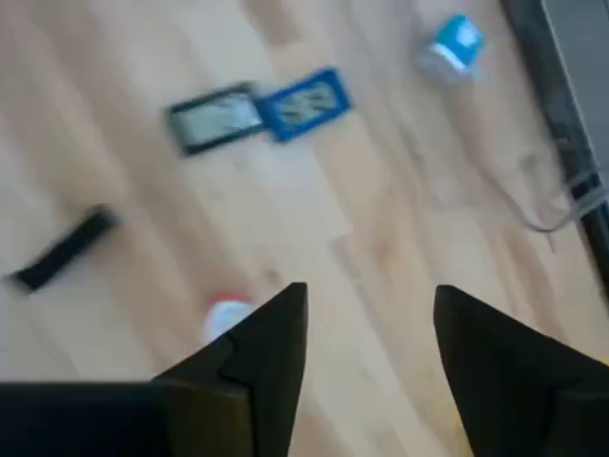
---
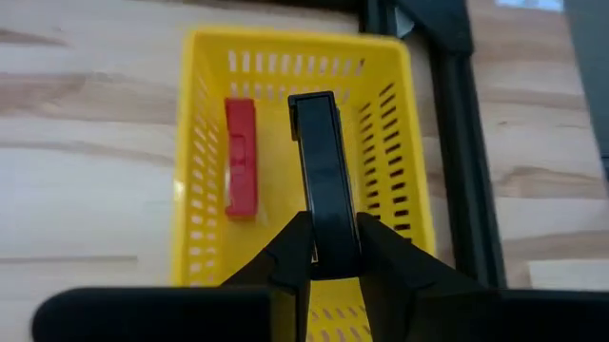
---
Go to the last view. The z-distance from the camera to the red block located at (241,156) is 15.5 centimetres.
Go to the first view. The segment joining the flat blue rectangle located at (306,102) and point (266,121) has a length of 3.3 centimetres.
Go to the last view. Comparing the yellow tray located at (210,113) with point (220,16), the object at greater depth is point (220,16).
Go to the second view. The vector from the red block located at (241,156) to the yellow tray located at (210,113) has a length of 3.3 centimetres.
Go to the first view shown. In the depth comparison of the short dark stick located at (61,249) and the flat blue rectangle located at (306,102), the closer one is the short dark stick.
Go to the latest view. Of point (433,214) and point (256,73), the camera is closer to point (256,73).
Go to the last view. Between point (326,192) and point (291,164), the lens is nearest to point (326,192).
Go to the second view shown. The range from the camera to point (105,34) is 19.9 centimetres.
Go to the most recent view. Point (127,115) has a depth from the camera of 19.0 centimetres.
